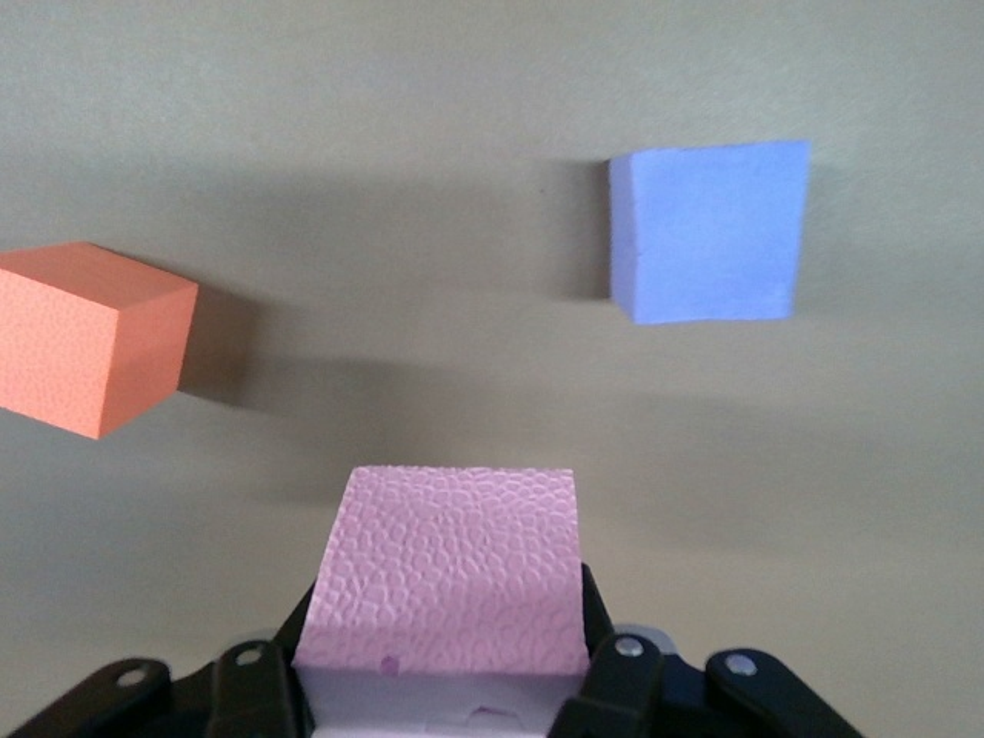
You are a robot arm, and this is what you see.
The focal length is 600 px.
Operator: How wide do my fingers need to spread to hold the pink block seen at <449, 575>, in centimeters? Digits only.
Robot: 6
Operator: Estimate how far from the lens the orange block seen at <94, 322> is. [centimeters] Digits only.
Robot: 23
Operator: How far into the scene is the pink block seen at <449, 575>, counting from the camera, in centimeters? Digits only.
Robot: 13
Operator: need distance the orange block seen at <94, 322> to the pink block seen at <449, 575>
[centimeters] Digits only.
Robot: 19
